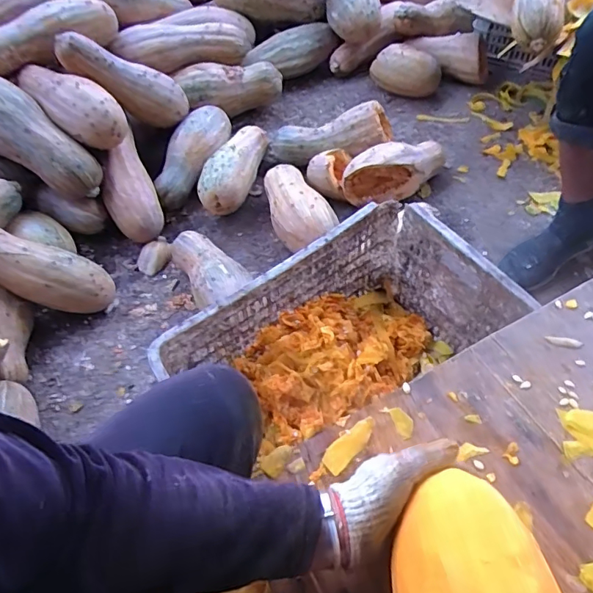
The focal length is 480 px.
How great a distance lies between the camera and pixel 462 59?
1.373 metres

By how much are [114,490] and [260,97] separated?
1.170 metres

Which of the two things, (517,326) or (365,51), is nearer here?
(517,326)

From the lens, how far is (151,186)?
1.098 metres

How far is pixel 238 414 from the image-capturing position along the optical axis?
18.10 inches

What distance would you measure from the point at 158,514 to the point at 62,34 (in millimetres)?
1014

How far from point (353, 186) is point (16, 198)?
28.87 inches

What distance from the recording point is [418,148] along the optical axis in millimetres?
1153

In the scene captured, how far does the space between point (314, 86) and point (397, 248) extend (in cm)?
76.7

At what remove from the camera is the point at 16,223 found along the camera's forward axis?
3.219ft

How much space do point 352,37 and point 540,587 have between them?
1.384 meters

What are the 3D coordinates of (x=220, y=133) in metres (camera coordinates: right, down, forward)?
(-0.188, -0.403, 1.184)

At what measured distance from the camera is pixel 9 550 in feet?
0.939

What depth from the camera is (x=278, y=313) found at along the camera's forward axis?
0.858 metres

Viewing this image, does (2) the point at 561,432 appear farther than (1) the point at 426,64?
No

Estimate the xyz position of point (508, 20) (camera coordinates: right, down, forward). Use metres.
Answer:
(0.487, -0.633, 1.096)

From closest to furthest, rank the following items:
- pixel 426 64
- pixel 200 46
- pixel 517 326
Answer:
1. pixel 517 326
2. pixel 200 46
3. pixel 426 64

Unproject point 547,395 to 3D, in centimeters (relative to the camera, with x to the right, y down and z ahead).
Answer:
(28.1, 11.1, 53.4)

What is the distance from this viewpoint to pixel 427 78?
4.487 feet

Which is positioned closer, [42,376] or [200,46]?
[42,376]

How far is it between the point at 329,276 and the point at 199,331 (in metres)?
0.278

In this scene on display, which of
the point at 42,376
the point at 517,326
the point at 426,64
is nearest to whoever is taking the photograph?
the point at 517,326

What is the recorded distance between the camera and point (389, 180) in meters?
1.145
